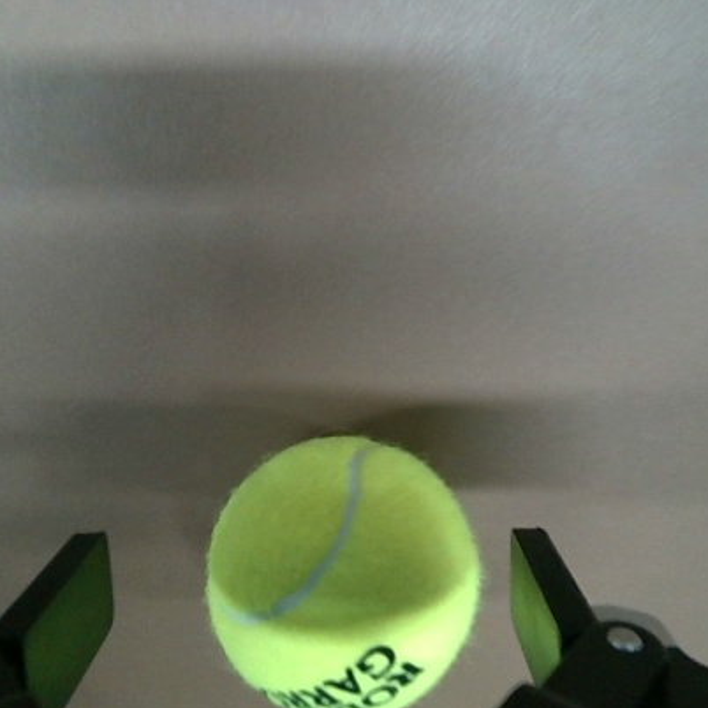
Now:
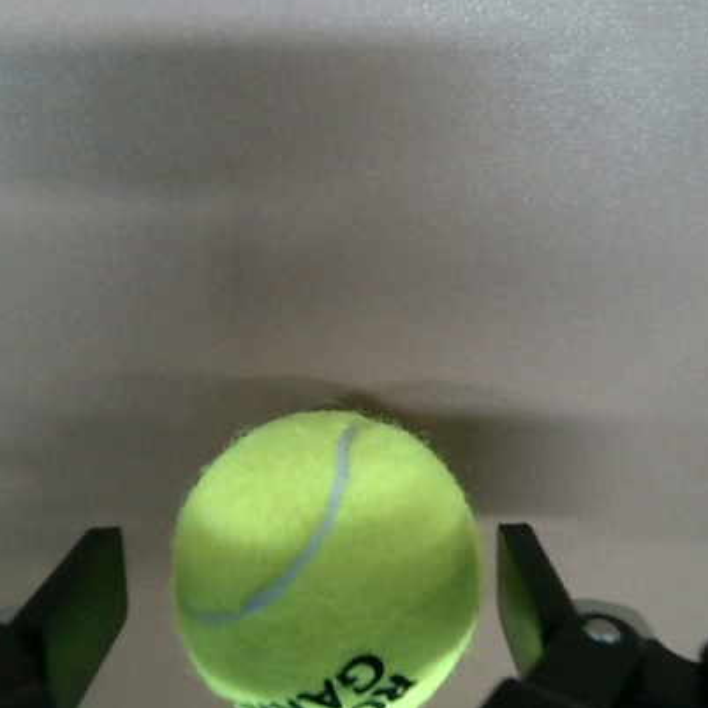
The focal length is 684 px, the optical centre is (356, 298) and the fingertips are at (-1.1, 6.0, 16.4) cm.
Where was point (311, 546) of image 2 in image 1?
[331, 555]
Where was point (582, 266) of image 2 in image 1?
[576, 262]
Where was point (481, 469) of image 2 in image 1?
[476, 449]
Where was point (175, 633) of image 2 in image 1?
[213, 633]
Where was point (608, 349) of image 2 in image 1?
[600, 337]
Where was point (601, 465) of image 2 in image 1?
[592, 443]
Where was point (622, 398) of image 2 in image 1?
[613, 381]
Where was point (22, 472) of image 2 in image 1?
[39, 474]
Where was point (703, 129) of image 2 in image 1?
[695, 132]
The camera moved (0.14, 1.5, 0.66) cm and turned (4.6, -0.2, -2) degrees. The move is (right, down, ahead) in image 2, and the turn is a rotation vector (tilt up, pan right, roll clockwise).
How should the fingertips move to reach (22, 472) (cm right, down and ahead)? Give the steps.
In image 1: (39, 474)
Lens distortion: small
With the camera's turn undone = (39, 474) rotated by (-4.6, 0.2, 2) degrees = (27, 522)
Shift in y = 522 - 472 = 50 px
Pixels from centre = 522 - 298 = 224 px
Depth = (focal length · move down - pixels from centre · move ahead) / shift = (684 · 1.5 - 224 · 0.66) / 50 = (1026 - 147.84) / 50 = 878.16 / 50 = 17.6 cm
Right of the camera = (x - centre x) · depth / focal length = (22 - 356) · 17.6 / 684 = -8.6 cm
Down from the camera = (y - centre y) · depth / focal length = (472 - 298) · 17.6 / 684 = 4.5 cm
From the fingertips = (right, down, depth) - fingertips = (-8.6, 4.5, 17.6) - (-1.1, 6.0, 16.4) = (-7.5, -1.5, 1.2) cm
Between the fingers? no
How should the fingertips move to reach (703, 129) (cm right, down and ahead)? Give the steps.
In image 1: (695, 132)
Lens distortion: small
With the camera's turn undone = (695, 132) rotated by (-4.6, 0.2, 2) degrees = (697, 201)
Shift in y = 201 - 129 = 72 px
Pixels from centre = 201 - 298 = -97 px
Depth = (focal length · move down - pixels from centre · move ahead) / shift = (684 · 1.5 - (-97) · 0.66) / 72 = (1026 - (-64.02)) / 72 = 1090.02 / 72 = 15.1 cm
Right of the camera = (x - centre x) · depth / focal length = (703 - 356) · 15.1 / 684 = 7.7 cm
Down from the camera = (y - centre y) · depth / focal length = (129 - 298) · 15.1 / 684 = -3.7 cm
From the fingertips = (right, down, depth) - fingertips = (7.7, -3.7, 15.1) - (-1.1, 6.0, 16.4) = (8.8, -9.7, -1.3) cm
Between the fingers? no
